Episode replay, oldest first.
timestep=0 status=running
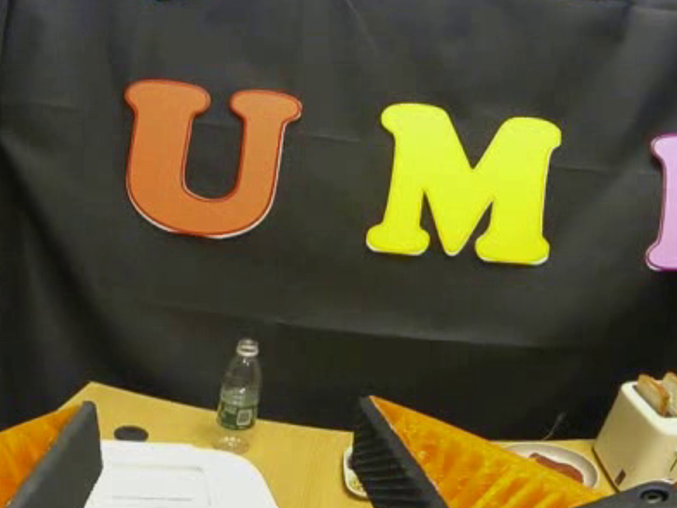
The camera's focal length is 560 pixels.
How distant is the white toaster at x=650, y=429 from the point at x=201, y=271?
76.0 cm.
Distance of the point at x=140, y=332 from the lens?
91.2 cm.
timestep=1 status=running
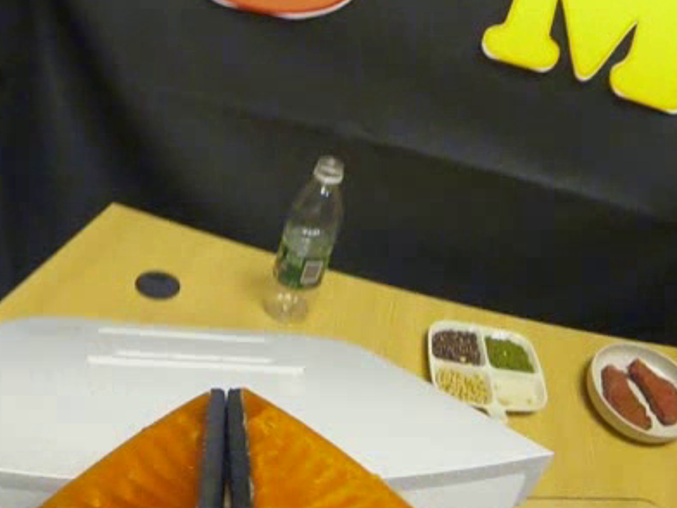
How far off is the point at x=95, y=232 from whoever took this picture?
63.5 cm.
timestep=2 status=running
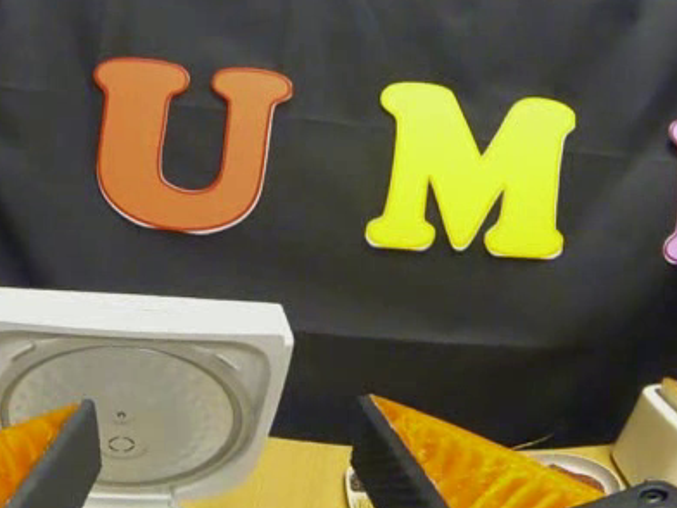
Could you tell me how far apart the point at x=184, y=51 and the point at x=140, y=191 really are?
25.4 cm.
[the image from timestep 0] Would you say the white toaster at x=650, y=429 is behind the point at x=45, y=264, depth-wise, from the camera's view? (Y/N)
N.
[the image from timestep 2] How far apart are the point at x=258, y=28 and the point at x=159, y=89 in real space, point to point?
18.6 cm.
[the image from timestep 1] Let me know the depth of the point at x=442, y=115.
68.7 cm.
